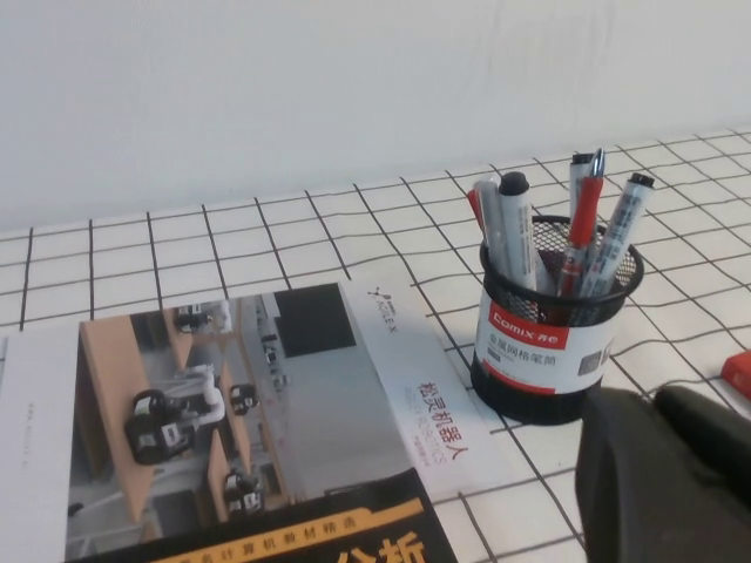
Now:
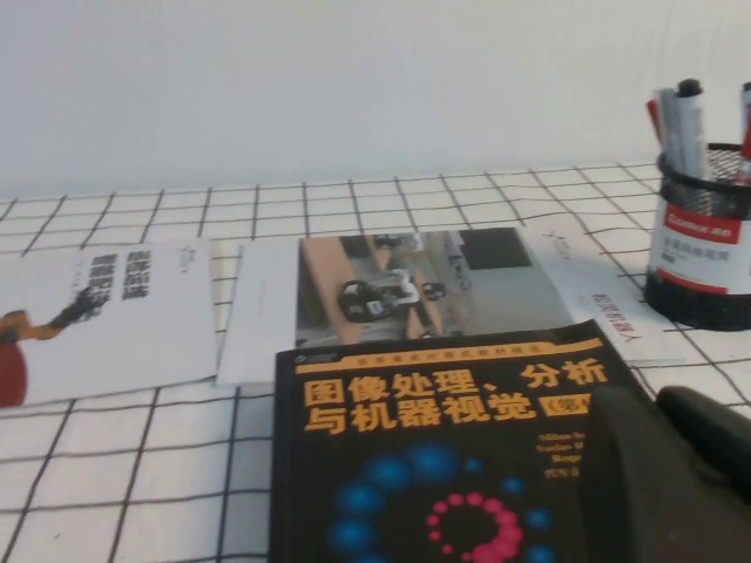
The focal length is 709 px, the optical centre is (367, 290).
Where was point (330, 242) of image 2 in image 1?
[119, 325]
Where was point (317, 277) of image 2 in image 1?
[100, 389]
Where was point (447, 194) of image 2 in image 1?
[263, 231]
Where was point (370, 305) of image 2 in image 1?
[165, 432]
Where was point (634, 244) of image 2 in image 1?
[462, 298]
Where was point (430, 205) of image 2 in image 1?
[243, 251]
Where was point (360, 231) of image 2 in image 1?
[158, 302]
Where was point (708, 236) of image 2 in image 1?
[534, 341]
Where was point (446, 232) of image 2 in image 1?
[260, 298]
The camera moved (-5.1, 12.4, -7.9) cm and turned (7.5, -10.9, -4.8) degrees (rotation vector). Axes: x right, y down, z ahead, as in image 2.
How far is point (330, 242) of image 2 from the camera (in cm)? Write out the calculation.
Same point in image 1: (119, 325)
Lens distortion: small
Without the rotation = (119, 325) rotated by (-7.5, 10.9, 4.8) degrees = (255, 401)
Shift in y = 401 − 242 = 159 px
Pixels from centre = 401 − 290 = 111 px
Depth = (focal length × move down − pixels from centre × move ahead) / shift = (709 × 12.4 − 111 × (-7.9)) / 159 = (8791.6 − (-876.9)) / 159 = 9668.5 / 159 = 60.8 cm
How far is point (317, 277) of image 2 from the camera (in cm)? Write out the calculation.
Same point in image 1: (100, 389)
Lens distortion: small
Without the rotation = (100, 389) rotated by (-7.5, 10.9, 4.8) degrees = (230, 461)
Shift in y = 461 − 277 = 184 px
Pixels from centre = 461 − 290 = 171 px
Depth = (focal length × move down − pixels from centre × move ahead) / shift = (709 × 12.4 − 171 × (-7.9)) / 184 = (8791.6 − (-1350.9)) / 184 = 10142.5 / 184 = 55.1 cm
